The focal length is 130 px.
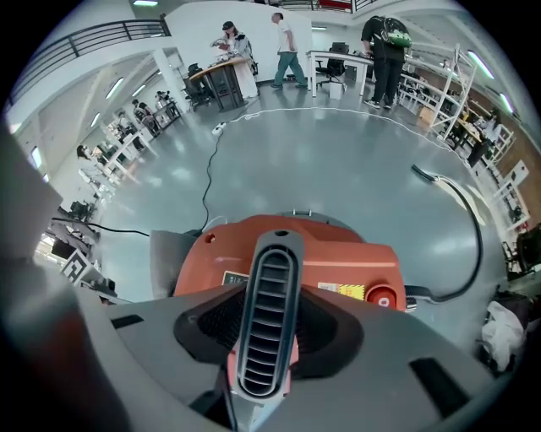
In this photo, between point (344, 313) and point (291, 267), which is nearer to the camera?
point (344, 313)

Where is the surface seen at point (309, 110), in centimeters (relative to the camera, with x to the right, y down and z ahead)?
(50.4, -138.7, 132.9)

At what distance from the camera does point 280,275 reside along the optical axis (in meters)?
0.098

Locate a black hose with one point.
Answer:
[480, 242]

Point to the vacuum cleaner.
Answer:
(339, 258)

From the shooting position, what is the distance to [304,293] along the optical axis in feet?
0.285

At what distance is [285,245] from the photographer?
104 mm

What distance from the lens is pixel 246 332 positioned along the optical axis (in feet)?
0.251

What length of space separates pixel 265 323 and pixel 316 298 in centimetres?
4.2

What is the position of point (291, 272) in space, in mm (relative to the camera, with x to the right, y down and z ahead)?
(16, 43, 96)

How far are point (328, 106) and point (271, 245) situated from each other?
2155 mm

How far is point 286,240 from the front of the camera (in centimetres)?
10.6

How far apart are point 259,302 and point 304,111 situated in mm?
1936

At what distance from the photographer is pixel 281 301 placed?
0.088m

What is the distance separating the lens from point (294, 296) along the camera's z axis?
87 millimetres

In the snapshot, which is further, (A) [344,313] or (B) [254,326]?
(B) [254,326]

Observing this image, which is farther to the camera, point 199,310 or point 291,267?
point 291,267

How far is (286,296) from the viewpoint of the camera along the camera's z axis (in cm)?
8.7

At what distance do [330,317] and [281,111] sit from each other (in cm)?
197.6
